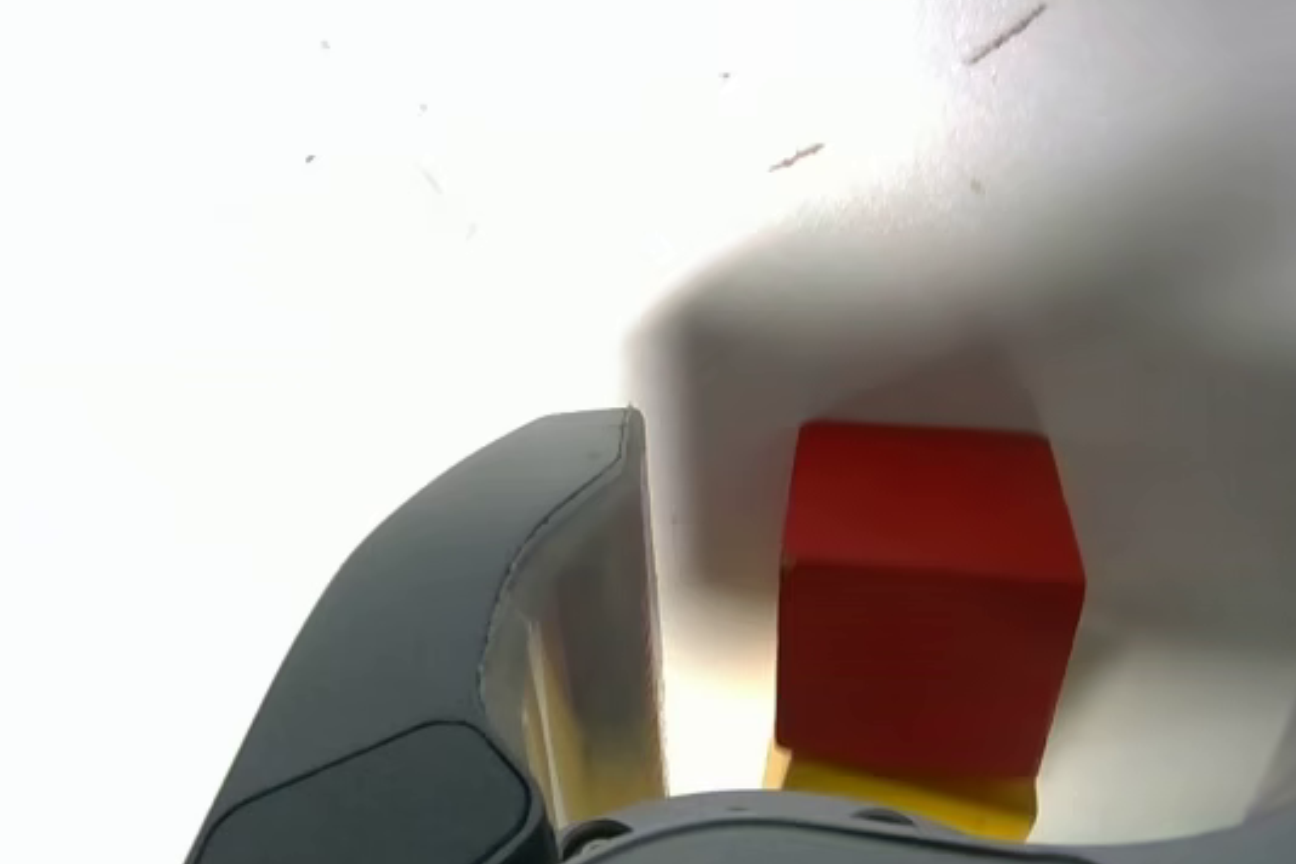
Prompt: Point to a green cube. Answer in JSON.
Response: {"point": null}

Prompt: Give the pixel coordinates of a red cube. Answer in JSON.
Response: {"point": [930, 590]}

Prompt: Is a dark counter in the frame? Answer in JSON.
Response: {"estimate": false}

